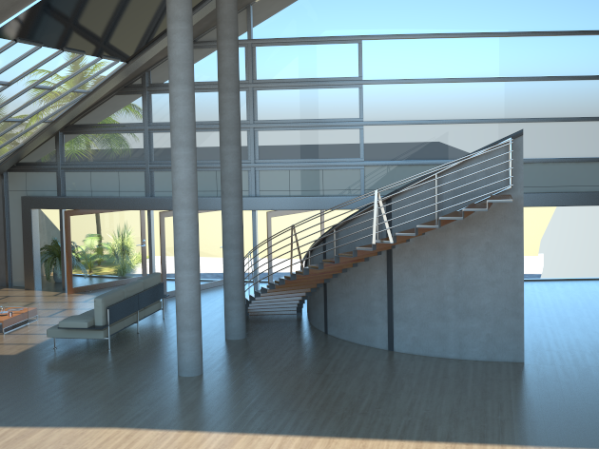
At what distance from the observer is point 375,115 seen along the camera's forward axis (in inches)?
722

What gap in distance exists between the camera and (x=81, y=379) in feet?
42.7

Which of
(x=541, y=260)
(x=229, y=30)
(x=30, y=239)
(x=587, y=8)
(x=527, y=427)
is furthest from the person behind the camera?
(x=541, y=260)

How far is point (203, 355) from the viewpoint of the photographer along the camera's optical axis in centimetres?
1419

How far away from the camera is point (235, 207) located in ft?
49.1

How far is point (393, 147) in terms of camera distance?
18.4 meters

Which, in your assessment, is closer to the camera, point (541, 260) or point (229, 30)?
point (229, 30)

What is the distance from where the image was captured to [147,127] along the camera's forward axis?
19.5 meters

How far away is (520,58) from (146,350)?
9.94m

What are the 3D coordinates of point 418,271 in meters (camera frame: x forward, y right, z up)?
(13.60, 1.93, -0.76)

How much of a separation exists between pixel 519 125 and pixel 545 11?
98.5 inches

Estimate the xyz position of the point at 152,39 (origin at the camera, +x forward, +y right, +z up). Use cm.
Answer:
(1731, -300, 379)

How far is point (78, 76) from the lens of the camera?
17180 mm

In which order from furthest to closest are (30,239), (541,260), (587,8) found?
1. (541,260)
2. (30,239)
3. (587,8)

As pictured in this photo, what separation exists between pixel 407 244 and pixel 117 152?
8.86 m

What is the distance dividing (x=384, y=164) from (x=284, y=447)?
955 centimetres

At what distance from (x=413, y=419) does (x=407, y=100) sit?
9.20 meters

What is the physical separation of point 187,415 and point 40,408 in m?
2.09

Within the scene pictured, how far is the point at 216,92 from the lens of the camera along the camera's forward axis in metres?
19.0

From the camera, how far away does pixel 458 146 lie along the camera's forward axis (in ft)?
59.9

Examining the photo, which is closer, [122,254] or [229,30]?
[229,30]

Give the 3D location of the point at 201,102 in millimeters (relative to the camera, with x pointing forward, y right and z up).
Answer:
(19096, -2219, 2764)

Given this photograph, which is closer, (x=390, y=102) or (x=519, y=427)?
(x=519, y=427)
